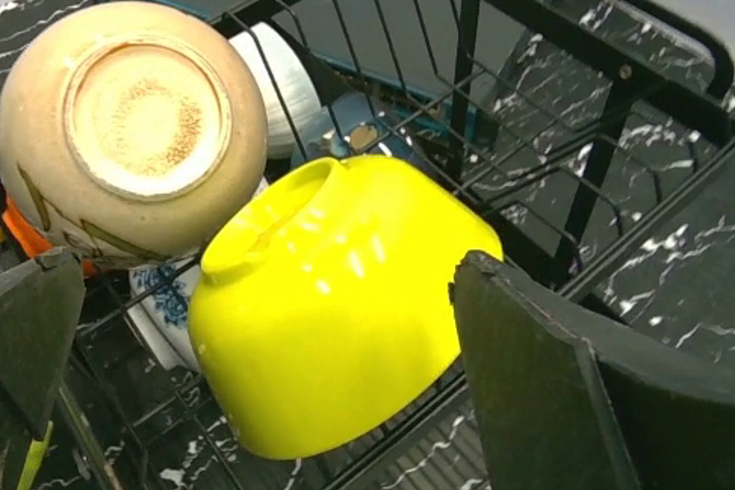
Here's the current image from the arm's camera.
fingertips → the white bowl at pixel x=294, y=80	0.345m.
